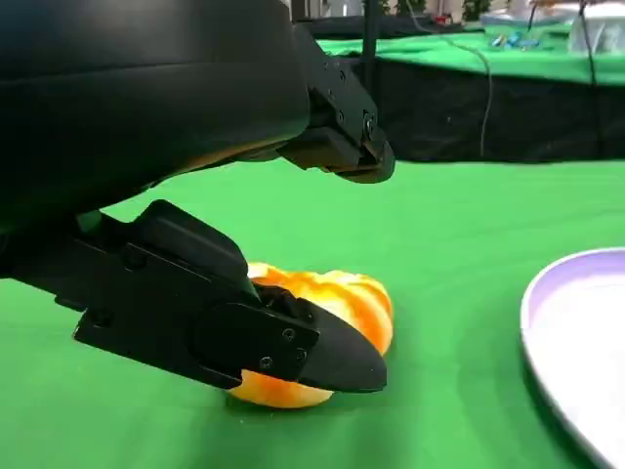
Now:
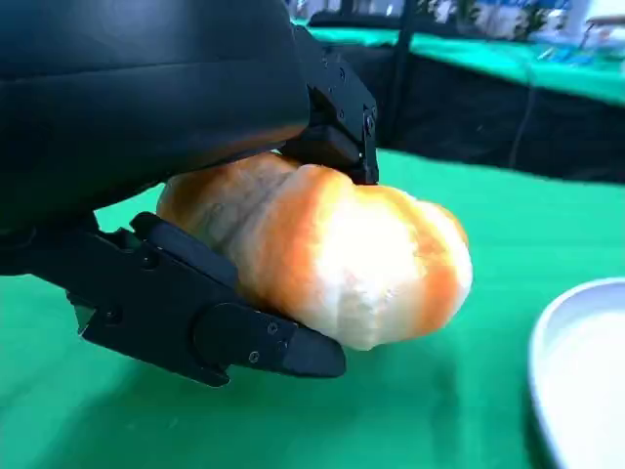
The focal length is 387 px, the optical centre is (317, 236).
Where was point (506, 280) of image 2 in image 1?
[494, 266]
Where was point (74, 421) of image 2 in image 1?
[196, 429]
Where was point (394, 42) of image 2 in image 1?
[360, 49]
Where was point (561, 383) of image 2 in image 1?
[545, 343]
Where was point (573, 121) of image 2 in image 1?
[532, 101]
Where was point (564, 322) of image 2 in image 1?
[543, 296]
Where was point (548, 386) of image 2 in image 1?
[536, 347]
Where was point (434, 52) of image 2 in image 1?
[398, 54]
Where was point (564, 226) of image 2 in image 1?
[535, 209]
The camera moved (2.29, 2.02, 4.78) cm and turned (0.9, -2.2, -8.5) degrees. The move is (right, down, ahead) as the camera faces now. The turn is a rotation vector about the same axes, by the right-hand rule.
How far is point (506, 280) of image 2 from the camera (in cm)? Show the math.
Match in image 1: (494, 266)
Lens distortion: small
Corrected for the turn = (494, 266) rotated by (-0.9, 2.2, 8.5) degrees = (506, 300)
Parallax in y = 300 - 280 = 20 px
Pixels from centre = 300 - 236 = 64 px
Depth = (focal length * move down - pixels from centre * move ahead) / parallax = (387 * 2.02 - 64 * 4.78) / 20 = (781.74 - 305.92) / 20 = 475.82 / 20 = 23.8 cm
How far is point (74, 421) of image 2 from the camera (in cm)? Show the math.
Match in image 1: (196, 429)
Lens distortion: small
Corrected for the turn = (196, 429) rotated by (-0.9, 2.2, 8.5) degrees = (184, 415)
Parallax in x = 184 - 74 = 110 px
Pixels from centre = 184 - 317 = -133 px
Depth = (focal length * move right - pixels from centre * move ahead) / parallax = (387 * 2.29 - (-133) * 4.78) / 110 = (886.23 - (-635.74)) / 110 = 1521.97 / 110 = 13.8 cm
